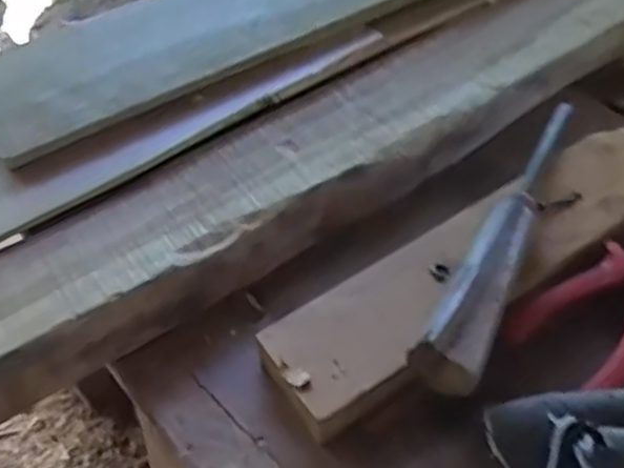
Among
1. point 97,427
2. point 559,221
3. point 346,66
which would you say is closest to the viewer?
point 559,221

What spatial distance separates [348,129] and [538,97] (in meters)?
0.15

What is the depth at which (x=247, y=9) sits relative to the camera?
0.50 m

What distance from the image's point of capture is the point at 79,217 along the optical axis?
413 mm

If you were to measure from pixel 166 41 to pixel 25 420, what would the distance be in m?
1.01

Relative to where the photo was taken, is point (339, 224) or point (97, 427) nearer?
point (339, 224)

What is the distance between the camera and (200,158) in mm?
447

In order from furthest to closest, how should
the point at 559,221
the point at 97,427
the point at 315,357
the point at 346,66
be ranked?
the point at 97,427 → the point at 346,66 → the point at 559,221 → the point at 315,357

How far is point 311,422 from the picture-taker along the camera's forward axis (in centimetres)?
35.8

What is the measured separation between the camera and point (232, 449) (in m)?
0.36

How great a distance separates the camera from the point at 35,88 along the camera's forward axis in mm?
450

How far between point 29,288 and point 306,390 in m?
0.15

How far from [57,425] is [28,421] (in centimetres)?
5.6

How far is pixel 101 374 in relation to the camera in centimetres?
134.8

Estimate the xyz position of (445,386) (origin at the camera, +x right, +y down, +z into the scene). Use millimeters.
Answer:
(60, 69, 340)

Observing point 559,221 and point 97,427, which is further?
point 97,427

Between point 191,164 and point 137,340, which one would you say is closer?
point 137,340

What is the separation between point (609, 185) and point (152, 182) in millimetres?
271

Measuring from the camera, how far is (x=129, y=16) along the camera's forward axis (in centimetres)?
48.6

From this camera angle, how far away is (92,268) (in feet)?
1.29

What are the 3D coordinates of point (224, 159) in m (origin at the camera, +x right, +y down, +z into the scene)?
(-0.054, -0.046, 0.445)

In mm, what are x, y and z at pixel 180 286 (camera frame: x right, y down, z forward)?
(-71, 28, 394)

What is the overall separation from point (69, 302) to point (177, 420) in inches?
3.22
